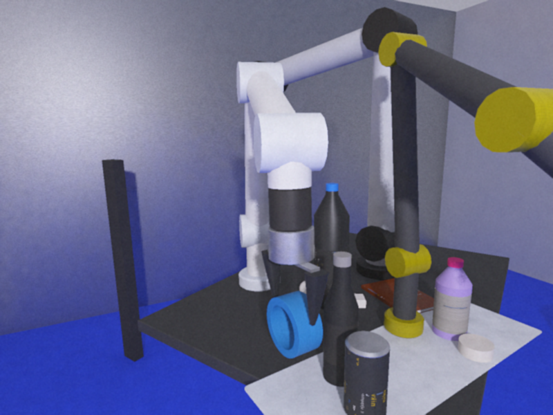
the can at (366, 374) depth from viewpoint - 51.3 cm
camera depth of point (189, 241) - 285.7 cm
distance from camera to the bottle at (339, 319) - 59.1 cm
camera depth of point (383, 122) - 99.2 cm
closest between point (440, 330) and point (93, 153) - Point (440, 330)
